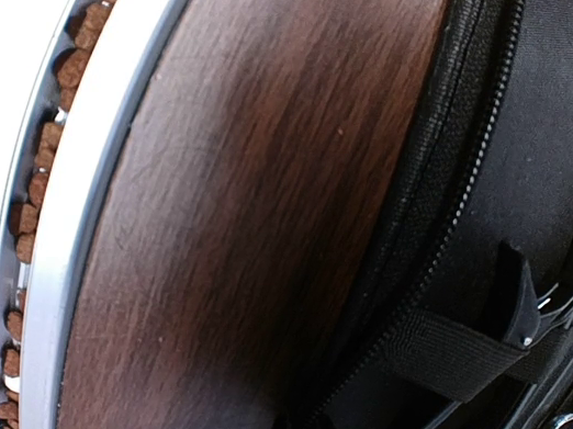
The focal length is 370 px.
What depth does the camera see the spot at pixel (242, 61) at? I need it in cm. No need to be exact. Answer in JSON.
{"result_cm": 6}
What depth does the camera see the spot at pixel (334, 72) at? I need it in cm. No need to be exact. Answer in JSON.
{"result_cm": 7}
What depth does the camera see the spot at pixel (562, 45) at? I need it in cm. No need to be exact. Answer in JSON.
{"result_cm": 7}
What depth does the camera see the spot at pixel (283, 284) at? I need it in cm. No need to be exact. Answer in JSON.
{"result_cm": 8}
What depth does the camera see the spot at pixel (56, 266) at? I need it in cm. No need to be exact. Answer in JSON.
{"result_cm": 7}
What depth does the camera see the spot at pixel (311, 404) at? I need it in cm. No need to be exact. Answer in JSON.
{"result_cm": 9}
